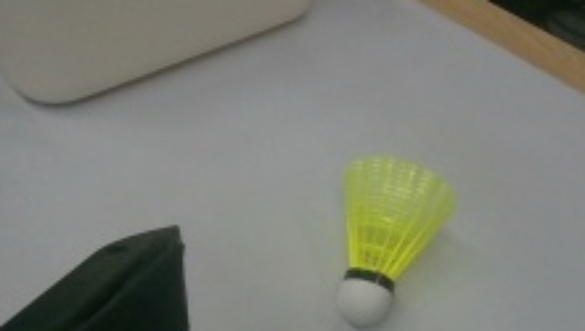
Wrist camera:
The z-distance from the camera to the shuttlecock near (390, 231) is 28.7 cm.
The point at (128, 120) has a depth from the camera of 40.2 cm.
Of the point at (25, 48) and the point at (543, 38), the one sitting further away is the point at (543, 38).
